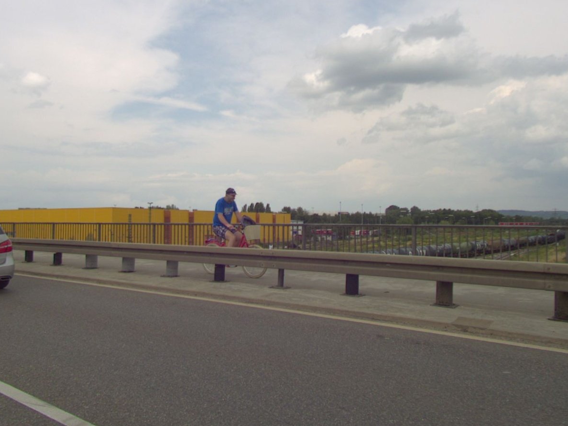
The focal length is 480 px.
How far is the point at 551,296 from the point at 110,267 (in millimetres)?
8587

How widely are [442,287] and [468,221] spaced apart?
5.53ft

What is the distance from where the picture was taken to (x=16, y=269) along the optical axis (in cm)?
731

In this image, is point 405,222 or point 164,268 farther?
point 164,268

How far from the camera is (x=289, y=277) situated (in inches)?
359

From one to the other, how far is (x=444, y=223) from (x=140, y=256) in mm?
5910

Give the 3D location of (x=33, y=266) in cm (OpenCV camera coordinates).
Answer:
(-420, 88, 764)

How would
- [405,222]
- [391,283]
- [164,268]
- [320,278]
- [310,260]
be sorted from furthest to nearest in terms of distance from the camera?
[164,268], [405,222], [320,278], [391,283], [310,260]

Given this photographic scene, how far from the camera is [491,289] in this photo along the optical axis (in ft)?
25.0

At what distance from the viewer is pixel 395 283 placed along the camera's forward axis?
27.5ft

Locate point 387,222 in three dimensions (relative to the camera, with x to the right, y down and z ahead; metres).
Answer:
(2.04, 0.18, 9.85)

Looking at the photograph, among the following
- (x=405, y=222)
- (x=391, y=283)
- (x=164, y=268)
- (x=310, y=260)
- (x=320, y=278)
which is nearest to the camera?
(x=310, y=260)

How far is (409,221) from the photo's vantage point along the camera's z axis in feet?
31.7

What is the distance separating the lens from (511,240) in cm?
863

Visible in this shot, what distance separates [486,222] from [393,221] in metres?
1.70

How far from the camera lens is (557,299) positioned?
6.75 metres

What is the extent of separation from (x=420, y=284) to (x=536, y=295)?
165 cm

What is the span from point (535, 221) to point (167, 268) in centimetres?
665

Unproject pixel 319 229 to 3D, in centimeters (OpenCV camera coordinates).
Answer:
(78, 37, 1097)

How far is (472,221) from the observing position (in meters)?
8.94

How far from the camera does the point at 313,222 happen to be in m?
10.7

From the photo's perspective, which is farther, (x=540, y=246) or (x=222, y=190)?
(x=222, y=190)

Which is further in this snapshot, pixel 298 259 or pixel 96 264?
pixel 96 264
